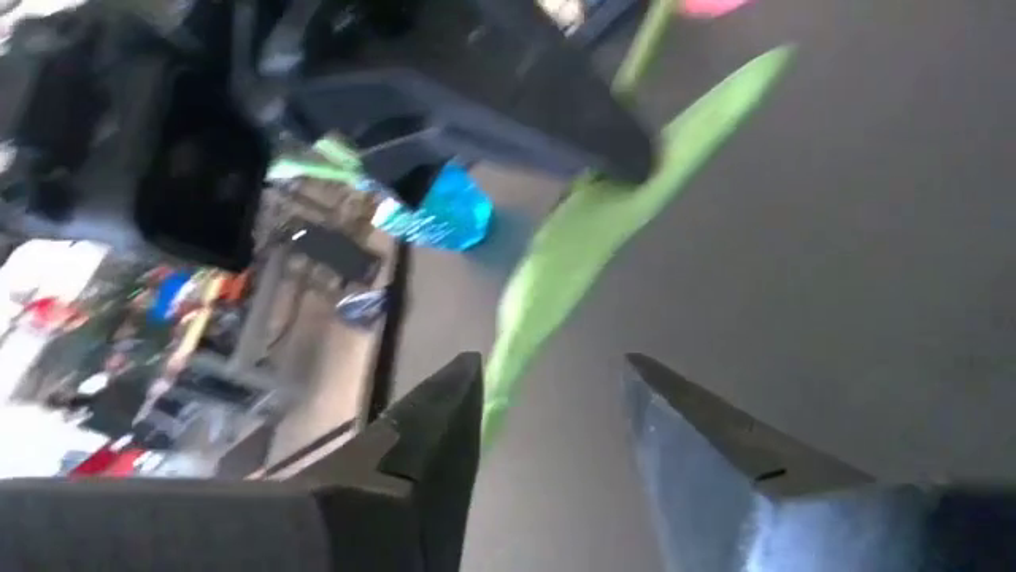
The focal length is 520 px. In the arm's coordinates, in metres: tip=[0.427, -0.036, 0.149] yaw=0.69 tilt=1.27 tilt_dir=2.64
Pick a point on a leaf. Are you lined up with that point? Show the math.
Leaf: pixel (546, 294)
Going straight down, the gripper lands at: (558, 380)
Gap right in the image ≈ 0.007 m, ignoring height (the point only appears left of the landing spot because of the viewpoint)
Gap up in the image ≈ 0.013 m
Image right, in the arm's axes = (cos(yaw), sin(yaw)) = (cos(0.69), sin(0.69)) = (0.771, 0.637)
Image up, in the arm's axes = (-sin(yaw), cos(yaw)) = (-0.637, 0.771)
Move = gap right * image right + gap up * image up = 0.007 * (0.771, 0.637) + 0.013 * (-0.637, 0.771) = (-0.003, 0.014) m
Target = tip + move = (0.427, -0.036) + (-0.003, 0.014) = (0.424, -0.022) m
Distance to move = sqrt((-0.003)^2 + 0.014^2) = 0.014 m
Lined up (within 0.02 m)? 0.014 < 0.02, so yes
